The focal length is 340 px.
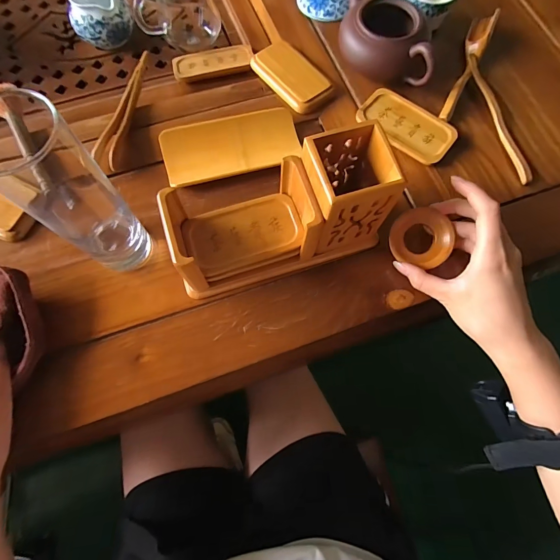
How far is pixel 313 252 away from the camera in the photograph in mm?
330

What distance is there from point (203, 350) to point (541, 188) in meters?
0.400

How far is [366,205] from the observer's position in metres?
0.266

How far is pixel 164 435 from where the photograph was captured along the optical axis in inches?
19.49

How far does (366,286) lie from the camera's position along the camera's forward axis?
338 mm

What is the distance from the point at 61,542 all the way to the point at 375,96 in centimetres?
142.9

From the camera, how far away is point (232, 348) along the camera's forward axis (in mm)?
314

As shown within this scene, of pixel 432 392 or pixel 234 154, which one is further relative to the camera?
pixel 432 392

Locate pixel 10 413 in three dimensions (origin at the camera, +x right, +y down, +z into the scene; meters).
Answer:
(-0.223, 0.111, 0.283)

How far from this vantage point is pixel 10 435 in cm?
27.9

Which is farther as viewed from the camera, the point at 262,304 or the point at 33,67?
the point at 33,67

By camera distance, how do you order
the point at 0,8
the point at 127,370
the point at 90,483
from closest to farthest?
1. the point at 127,370
2. the point at 0,8
3. the point at 90,483

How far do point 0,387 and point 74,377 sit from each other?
52 millimetres

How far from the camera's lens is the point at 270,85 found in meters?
0.417

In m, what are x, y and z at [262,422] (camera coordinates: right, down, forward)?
(-0.029, 0.230, 0.551)

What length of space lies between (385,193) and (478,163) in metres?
0.205

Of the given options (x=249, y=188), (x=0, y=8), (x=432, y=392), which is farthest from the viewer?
(x=432, y=392)

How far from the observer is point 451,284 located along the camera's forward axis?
0.299 m

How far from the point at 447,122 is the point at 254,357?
0.338m

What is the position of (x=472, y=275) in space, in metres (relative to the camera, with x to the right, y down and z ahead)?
(0.160, -0.004, 0.283)

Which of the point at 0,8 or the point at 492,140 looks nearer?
the point at 492,140

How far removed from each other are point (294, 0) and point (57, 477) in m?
1.368

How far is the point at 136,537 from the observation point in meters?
0.455
